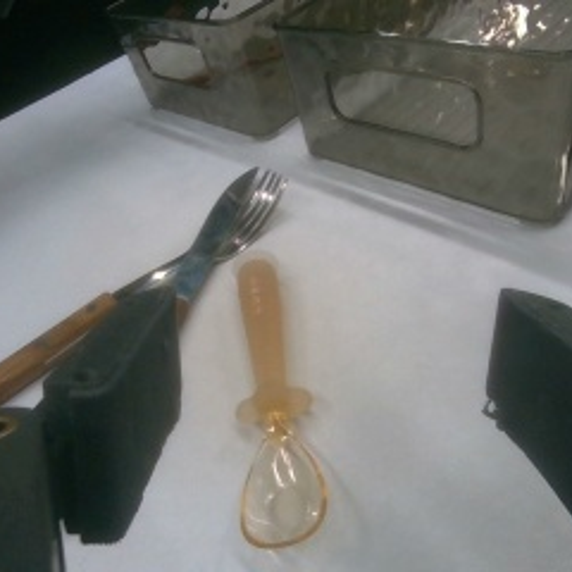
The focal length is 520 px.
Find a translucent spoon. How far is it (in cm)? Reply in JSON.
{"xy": [282, 506], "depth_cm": 16.7}
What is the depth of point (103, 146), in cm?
39.1
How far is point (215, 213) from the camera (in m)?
0.277
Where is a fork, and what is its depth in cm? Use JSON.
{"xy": [249, 201], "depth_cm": 28.4}
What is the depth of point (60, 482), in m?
0.067
